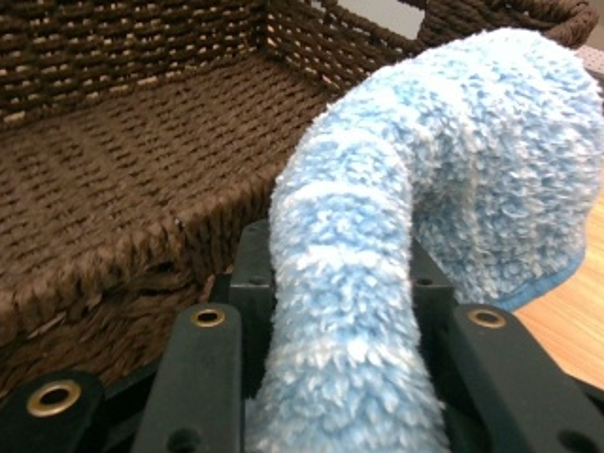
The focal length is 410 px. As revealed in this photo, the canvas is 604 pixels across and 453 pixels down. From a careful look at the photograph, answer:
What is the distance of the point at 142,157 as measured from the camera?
0.274 m

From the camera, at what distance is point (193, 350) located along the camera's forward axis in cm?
6.3

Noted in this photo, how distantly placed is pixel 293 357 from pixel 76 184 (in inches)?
9.45

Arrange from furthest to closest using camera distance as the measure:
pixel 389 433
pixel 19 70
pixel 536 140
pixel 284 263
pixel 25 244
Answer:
pixel 19 70 → pixel 25 244 → pixel 536 140 → pixel 284 263 → pixel 389 433

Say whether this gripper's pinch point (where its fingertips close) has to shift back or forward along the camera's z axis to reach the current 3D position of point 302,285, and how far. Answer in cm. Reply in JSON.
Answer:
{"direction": "back", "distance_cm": 4.2}

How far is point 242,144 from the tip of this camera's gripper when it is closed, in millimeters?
197

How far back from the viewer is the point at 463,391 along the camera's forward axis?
0.065 meters

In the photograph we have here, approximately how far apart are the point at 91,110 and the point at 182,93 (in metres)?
0.070

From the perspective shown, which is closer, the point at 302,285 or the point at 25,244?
the point at 302,285

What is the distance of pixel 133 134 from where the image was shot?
28.9 centimetres

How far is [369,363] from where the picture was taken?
0.201ft

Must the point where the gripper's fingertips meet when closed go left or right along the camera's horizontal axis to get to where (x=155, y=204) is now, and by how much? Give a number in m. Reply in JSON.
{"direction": "left", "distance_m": 0.094}

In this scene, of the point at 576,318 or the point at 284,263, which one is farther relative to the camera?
the point at 576,318

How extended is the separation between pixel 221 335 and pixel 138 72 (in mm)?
318

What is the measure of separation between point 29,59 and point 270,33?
20.5cm

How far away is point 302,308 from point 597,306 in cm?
24.0

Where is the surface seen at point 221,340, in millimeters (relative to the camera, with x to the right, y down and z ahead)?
(-13, 18, 66)

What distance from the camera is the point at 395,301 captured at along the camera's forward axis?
0.069m

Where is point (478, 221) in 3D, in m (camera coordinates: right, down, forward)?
(0.048, -0.001, 0.113)

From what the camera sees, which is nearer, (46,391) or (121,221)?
(46,391)

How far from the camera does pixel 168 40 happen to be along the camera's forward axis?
1.084 ft

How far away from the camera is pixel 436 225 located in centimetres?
11.4

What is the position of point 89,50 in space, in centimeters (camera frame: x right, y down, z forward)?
(-15.6, -13.0, 29.4)

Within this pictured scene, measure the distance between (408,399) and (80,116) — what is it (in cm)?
32.0

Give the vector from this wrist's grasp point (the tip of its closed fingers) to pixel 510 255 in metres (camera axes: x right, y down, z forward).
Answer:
(0.056, 0.002, 0.009)

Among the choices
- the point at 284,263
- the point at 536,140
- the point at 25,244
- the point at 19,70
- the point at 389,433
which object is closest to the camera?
the point at 389,433

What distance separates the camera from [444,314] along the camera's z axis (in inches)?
3.10
